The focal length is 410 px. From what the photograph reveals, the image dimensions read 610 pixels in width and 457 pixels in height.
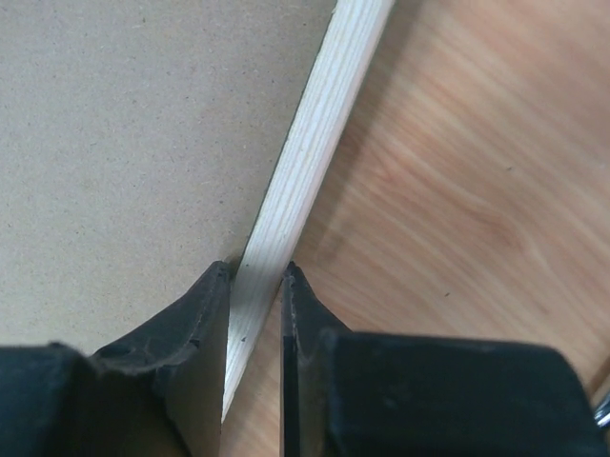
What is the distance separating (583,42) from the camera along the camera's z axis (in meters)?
0.128

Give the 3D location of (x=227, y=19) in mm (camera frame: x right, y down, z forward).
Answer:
(-27, -72, 137)

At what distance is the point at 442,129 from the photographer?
139 mm

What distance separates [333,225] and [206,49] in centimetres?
7.7

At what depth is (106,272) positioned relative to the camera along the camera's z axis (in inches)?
6.21

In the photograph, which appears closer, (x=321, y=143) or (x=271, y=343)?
(x=321, y=143)

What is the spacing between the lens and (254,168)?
0.148 m

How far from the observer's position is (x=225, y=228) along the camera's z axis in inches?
6.06

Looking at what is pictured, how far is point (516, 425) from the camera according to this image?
0.104ft

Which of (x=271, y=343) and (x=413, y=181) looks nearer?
(x=413, y=181)

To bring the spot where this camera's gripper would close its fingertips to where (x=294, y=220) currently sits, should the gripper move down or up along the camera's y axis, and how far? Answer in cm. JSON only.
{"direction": "up", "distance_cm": 2.0}

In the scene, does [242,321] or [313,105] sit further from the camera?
[242,321]

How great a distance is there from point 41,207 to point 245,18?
0.107m

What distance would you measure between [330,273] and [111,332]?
9.6 cm

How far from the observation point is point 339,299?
0.159 metres

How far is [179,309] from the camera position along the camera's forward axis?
0.317 feet

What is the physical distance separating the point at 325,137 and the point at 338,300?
0.063 m

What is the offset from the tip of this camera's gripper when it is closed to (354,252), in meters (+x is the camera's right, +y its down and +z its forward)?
(0.038, -0.008, 0.005)

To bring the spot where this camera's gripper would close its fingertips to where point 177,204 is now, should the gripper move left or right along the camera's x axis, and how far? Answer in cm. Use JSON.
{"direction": "left", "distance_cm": 2.8}

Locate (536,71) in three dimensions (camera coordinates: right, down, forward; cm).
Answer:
(7.1, -4.8, 13.1)

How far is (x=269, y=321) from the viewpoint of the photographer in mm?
166

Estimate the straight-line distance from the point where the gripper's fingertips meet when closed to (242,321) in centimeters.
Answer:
1.9

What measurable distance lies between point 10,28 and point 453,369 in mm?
185

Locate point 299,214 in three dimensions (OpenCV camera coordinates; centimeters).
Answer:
(-0.2, -0.5, 14.1)

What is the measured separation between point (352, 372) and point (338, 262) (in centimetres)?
11.8
